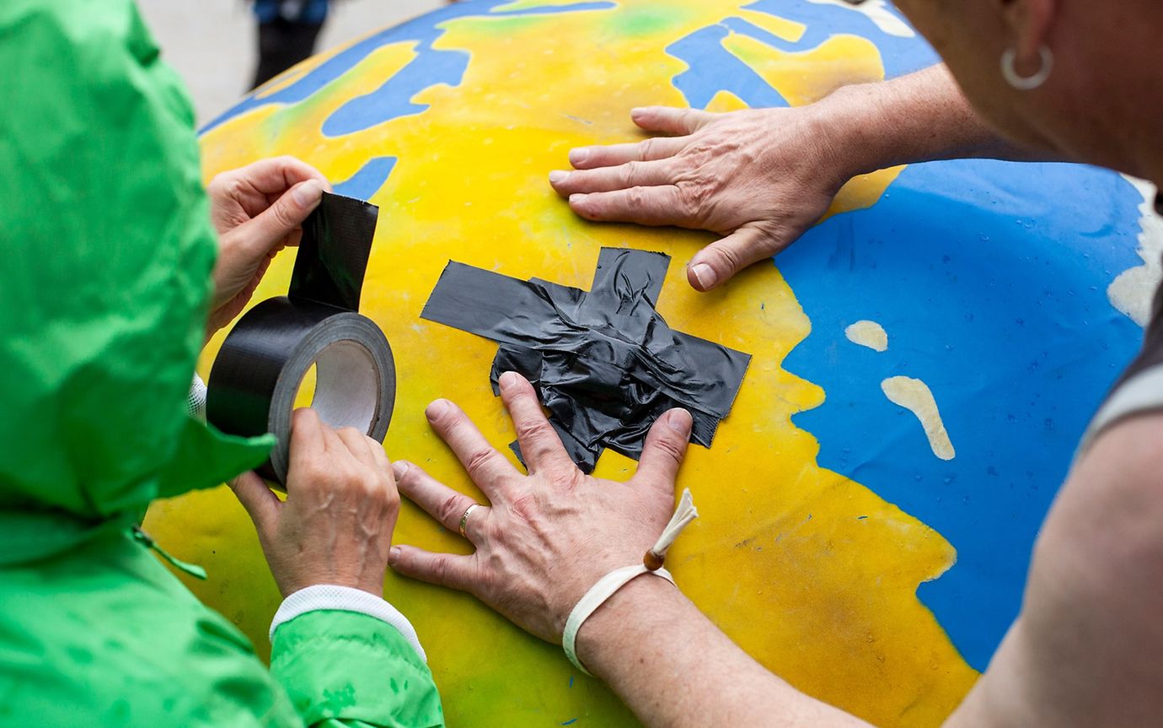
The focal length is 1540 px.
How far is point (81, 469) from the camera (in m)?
0.73
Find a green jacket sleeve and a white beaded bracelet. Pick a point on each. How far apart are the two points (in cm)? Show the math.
Green jacket sleeve: pixel (354, 672), depth ≈ 91.4 cm
White beaded bracelet: pixel (627, 575), depth ≈ 99.8 cm
Offset in the image plane ≈ 17.1 cm
Depth offset = 99.8 - 91.4 = 8.4 cm
Straight-line distance = √(offset in the image plane² + depth offset²) = √(17.1² + 8.4²) = 19.1 cm
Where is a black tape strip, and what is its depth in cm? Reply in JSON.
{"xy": [596, 351], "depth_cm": 109.8}
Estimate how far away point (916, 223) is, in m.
1.15
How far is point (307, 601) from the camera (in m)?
0.94
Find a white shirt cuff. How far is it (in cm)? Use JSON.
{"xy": [345, 605], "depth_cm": 94.7}
